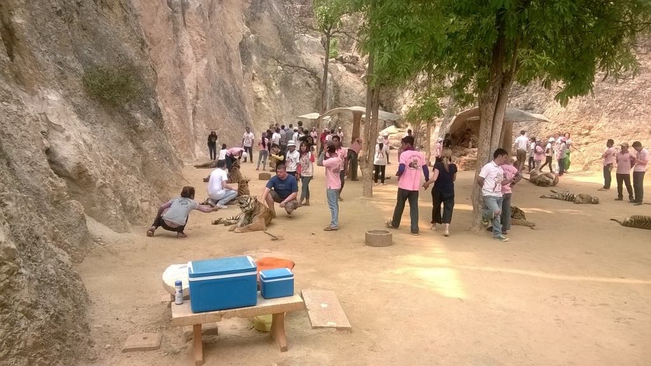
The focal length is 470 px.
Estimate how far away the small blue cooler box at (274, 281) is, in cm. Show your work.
Edges: (259, 283), (294, 283)
Actual span ≈ 30.8 cm
Span in pixels = 294 − 259 = 35 px
Distance = focal length × actual span ÷ span in pixels = 470 × 30.8 ÷ 35 = 413.6 cm
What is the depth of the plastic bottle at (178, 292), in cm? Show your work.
Edges: (179, 280), (179, 304)
Actual span ≈ 20.7 cm
Span in pixels = 304 − 280 = 24 px
Distance = focal length × actual span ÷ span in pixels = 470 × 20.7 ÷ 24 = 405.4 cm
